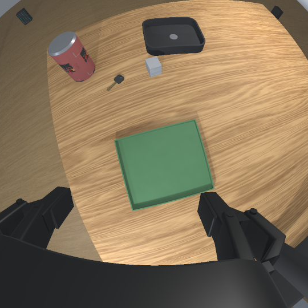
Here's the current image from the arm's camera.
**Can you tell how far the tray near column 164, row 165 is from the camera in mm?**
308 mm.

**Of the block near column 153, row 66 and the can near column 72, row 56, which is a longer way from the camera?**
The block.

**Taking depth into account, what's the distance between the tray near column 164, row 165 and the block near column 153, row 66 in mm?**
205 mm.

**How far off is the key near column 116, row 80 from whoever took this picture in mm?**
325 mm.

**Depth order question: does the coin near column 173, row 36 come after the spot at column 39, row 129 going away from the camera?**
No.

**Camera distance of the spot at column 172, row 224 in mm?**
302 mm.

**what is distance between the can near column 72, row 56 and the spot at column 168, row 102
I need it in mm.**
221 mm.

